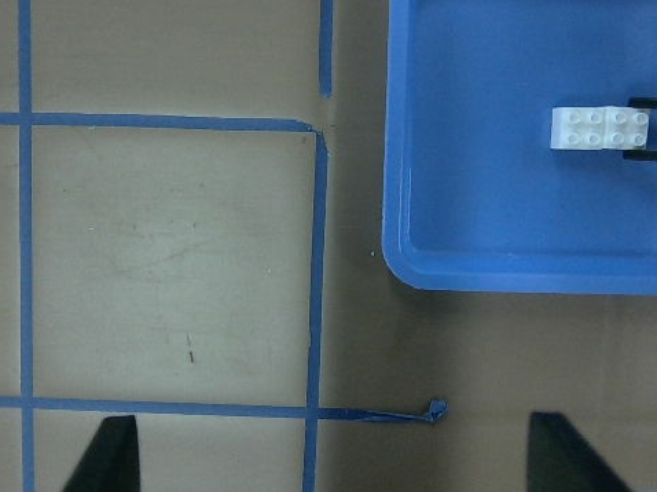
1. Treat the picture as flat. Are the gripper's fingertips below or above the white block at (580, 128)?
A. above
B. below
B
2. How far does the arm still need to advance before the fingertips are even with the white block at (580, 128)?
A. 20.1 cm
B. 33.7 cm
B
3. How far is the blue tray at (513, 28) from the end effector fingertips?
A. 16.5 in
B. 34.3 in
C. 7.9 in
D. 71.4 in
A
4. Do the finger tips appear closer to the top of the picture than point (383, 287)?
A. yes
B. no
B
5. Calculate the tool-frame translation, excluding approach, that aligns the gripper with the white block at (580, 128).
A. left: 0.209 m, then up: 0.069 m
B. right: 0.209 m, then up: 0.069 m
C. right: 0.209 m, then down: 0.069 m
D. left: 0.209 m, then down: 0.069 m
B
